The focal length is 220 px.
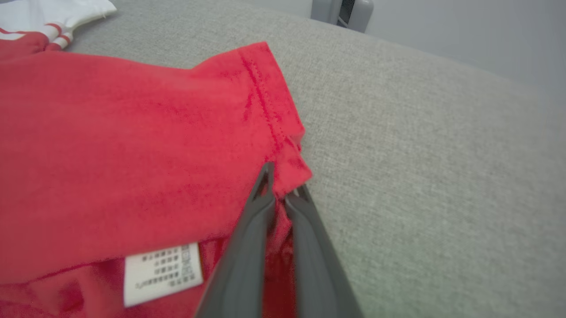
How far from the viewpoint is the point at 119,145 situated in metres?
0.10

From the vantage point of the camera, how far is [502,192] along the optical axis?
4.49 inches

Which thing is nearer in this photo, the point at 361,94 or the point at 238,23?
the point at 361,94

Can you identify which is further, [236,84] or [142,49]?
[142,49]

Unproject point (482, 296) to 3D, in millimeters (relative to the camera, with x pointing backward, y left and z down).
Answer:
(-91, -88, 55)

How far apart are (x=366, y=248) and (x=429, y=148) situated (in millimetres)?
73

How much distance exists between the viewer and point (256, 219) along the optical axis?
7.9 cm

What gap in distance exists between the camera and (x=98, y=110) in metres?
0.11

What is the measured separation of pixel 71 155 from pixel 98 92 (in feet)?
0.14

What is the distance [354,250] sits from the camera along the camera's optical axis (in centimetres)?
9.8

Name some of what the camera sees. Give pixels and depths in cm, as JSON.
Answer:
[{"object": "red stitched hem", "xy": [269, 111], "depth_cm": 12.8}]

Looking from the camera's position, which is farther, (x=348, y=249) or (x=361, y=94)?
(x=361, y=94)

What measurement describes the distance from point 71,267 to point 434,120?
0.20m

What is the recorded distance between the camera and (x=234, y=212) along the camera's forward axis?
0.10 m

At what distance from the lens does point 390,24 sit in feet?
1.45

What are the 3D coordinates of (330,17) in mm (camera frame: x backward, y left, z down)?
(-463, -101, -343)

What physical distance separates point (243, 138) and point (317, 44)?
0.11 meters

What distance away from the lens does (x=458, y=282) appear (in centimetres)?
9.3
